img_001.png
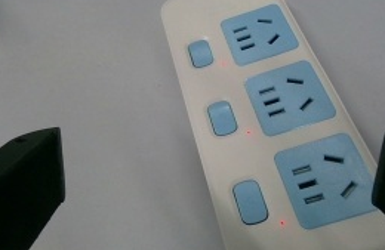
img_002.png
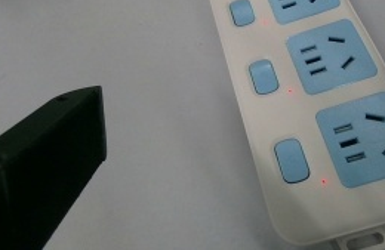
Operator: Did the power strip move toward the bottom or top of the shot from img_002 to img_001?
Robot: bottom
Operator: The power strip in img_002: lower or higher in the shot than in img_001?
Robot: higher
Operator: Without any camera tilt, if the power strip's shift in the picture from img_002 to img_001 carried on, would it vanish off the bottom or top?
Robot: bottom
